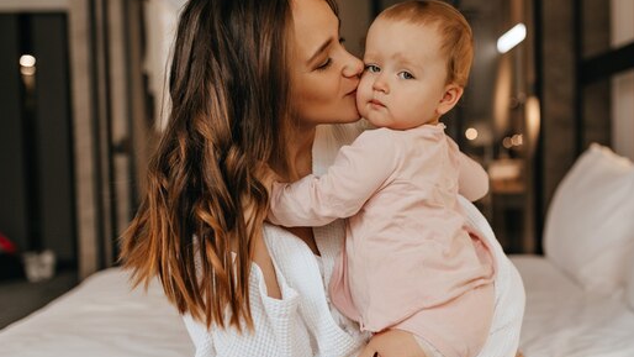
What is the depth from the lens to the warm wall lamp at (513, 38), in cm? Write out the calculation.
Edges: (497, 49), (526, 27)
True span across the view ≈ 20.3 cm
Apparent span = √((526 − 497)² + (49 − 27)²) = 36 px
Focal length ≈ 720 px
Depth = focal length × true span / apparent span = 720 × 20.3 / 36 = 406.0 cm
